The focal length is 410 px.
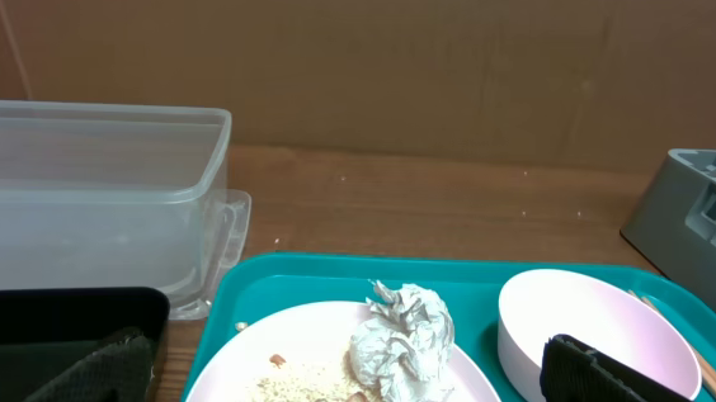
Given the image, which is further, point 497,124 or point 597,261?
point 497,124

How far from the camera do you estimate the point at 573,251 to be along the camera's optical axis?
0.441 metres

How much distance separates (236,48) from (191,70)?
0.239 ft

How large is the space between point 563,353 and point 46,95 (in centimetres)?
71.7

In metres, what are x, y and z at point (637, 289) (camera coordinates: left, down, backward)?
(-0.262, 0.083, -0.389)

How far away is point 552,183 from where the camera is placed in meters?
0.586

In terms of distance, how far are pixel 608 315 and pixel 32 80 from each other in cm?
74.1

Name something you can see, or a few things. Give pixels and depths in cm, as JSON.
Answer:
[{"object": "foil", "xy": [404, 344], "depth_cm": 24.5}]

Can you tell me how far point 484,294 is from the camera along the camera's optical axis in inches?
14.46

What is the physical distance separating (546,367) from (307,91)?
1.740 ft

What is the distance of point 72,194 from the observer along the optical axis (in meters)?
0.253

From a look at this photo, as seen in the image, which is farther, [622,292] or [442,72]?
[442,72]

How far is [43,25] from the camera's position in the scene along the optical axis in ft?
1.741

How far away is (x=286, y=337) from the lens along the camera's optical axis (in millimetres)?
293

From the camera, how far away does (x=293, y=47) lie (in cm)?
54.7

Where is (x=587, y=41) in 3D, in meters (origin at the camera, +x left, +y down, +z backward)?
(-0.302, -0.211, -0.550)

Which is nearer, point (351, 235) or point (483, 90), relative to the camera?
point (351, 235)

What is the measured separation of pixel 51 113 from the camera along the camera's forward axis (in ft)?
1.269
